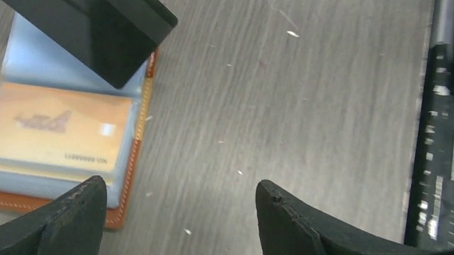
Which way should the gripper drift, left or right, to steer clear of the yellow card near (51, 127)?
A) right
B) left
A
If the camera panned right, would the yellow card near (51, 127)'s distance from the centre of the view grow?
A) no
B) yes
B
